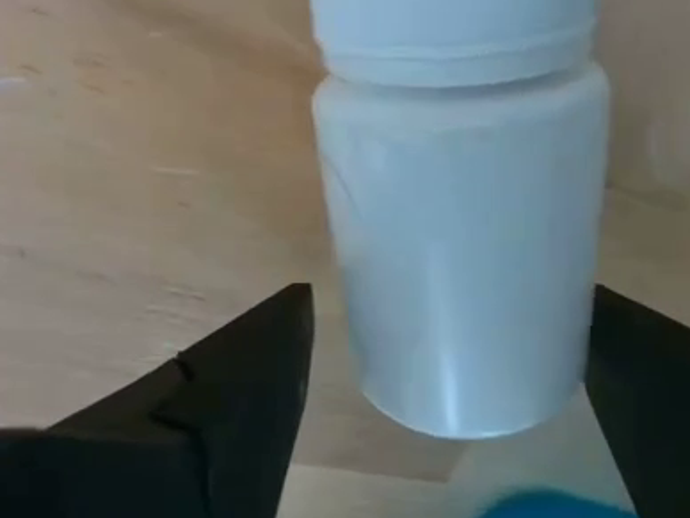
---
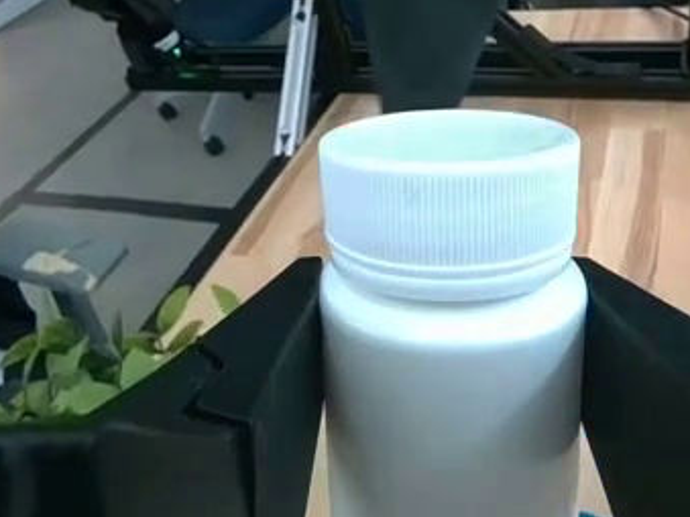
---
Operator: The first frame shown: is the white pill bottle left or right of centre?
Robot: right
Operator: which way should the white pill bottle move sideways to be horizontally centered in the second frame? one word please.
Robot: left
